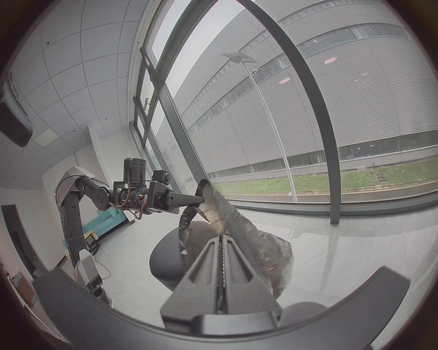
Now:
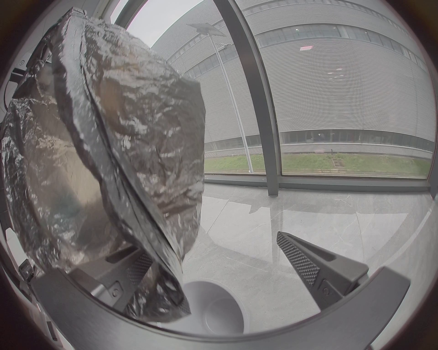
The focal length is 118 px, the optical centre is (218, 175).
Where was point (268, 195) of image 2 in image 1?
[330, 224]
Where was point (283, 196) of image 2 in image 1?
[344, 224]
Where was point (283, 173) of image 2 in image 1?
[342, 201]
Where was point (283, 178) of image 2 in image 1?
[343, 206]
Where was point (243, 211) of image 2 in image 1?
[308, 240]
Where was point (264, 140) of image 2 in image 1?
[331, 174]
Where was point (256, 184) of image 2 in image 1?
[317, 213]
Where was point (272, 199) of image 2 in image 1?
[334, 227]
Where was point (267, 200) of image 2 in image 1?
[330, 228]
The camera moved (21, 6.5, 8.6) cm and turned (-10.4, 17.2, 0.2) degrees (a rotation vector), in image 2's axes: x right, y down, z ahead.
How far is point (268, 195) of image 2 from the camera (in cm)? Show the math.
Match in image 1: (330, 224)
Lens distortion: too large to triangulate
Estimated depth: about 72.9 cm
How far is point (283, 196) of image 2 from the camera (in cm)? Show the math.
Match in image 1: (344, 224)
Lens distortion: too large to triangulate
Estimated depth: about 67.5 cm
